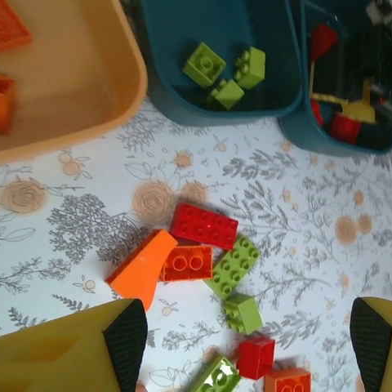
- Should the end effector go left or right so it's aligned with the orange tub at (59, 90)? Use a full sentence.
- To reach the orange tub at (59, 90), the hand has to go left.
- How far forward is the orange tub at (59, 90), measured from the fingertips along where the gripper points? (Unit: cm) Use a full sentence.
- Along the gripper's pointing direction, the orange tub at (59, 90) lies ahead of the fingertips by 21.9 centimetres.
